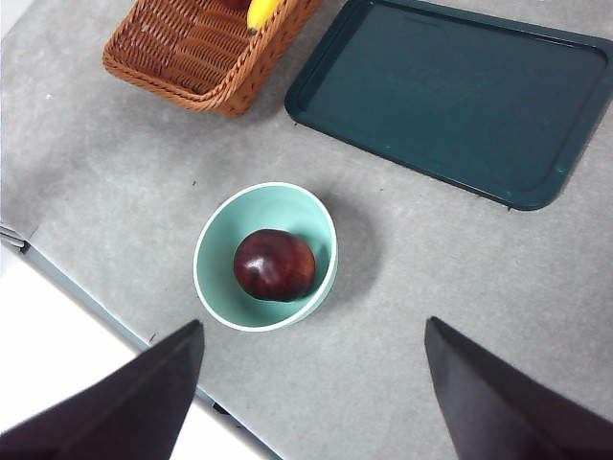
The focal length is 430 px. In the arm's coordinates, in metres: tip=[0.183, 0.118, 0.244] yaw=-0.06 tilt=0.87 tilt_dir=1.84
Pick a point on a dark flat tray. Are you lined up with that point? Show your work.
Dark flat tray: pixel (450, 97)
Going straight down, the gripper lands at: (422, 394)
Error right in the picture ≈ 0.050 m
Error up in the picture ≈ 0.246 m
Picture right, in the arm's axes = (cos(yaw), sin(yaw)) = (cos(-0.06), sin(-0.06)) = (0.998, -0.060)
Picture up, in the arm's axes = (-sin(yaw), cos(yaw)) = (0.060, 0.998)
Move = error right × picture right + error up × picture up = 0.050 × (0.998, -0.060) + 0.246 × (0.060, 0.998) = (0.065, 0.243) m
New position = tip + move = (0.183, 0.118) + (0.065, 0.243) = (0.248, 0.361) m
Distance to move = √(0.065² + 0.243²) = 0.252 m
Lined up (within 0.02 m)? 0.252 ≥ 0.02, so no
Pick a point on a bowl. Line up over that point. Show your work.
Bowl: pixel (216, 259)
Going straight down, the gripper lands at: (422, 394)
Error right in the picture ≈ -0.150 m
Error up in the picture ≈ 0.103 m
Picture right, in the arm's axes = (cos(yaw), sin(yaw)) = (cos(-0.06), sin(-0.06)) = (0.998, -0.060)
Picture up, in the arm's axes = (-sin(yaw), cos(yaw)) = (0.060, 0.998)
Move = error right × picture right + error up × picture up = -0.150 × (0.998, -0.060) + 0.103 × (0.060, 0.998) = (-0.144, 0.112) m
New position = tip + move = (0.183, 0.118) + (-0.144, 0.112) = (0.039, 0.230) m
Distance to move = √((-0.144)² + 0.112²) = 0.182 m
Already lined up (within 0.02 m)? 0.182 ≥ 0.02, so no
